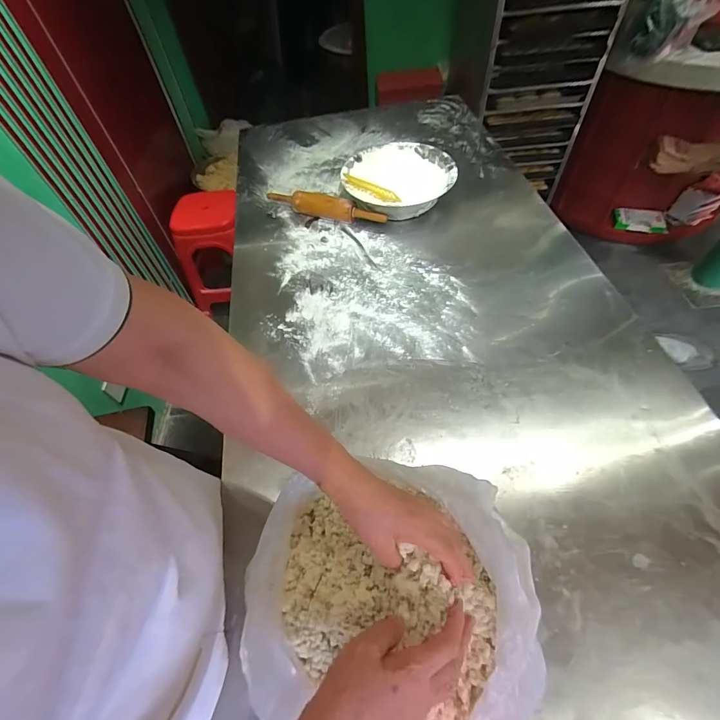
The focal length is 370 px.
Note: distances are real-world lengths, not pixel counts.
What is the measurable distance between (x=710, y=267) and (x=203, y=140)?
2.818m

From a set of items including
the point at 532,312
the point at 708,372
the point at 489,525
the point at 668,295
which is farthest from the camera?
the point at 668,295

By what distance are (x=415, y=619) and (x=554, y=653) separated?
21.0 centimetres

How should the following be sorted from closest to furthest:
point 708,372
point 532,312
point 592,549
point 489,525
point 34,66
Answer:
point 489,525, point 592,549, point 532,312, point 34,66, point 708,372

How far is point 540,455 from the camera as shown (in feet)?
1.862

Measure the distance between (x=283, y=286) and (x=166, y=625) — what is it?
0.658m

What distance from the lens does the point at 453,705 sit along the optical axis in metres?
0.401

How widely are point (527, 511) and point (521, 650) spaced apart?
9.85 inches

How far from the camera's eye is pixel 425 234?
2.975 feet

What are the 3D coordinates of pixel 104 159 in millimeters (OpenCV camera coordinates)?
(-889, -697, 1275)

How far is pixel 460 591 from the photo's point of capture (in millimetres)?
366

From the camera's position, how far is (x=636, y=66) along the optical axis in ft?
4.597

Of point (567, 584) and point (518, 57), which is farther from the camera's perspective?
point (518, 57)

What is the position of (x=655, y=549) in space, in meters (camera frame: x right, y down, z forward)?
(0.395, 0.253, 0.489)

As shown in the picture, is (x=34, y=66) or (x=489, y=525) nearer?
(x=489, y=525)

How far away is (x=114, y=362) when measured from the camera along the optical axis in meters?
0.307

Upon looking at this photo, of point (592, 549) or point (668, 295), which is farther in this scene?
point (668, 295)

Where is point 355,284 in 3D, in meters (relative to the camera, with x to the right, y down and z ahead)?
(-0.011, -0.169, 0.818)

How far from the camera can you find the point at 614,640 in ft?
1.443

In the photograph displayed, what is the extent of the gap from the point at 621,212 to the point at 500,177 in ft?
4.181

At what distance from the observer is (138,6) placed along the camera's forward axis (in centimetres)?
165.0

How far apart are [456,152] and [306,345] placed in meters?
0.877

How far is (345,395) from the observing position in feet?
2.136
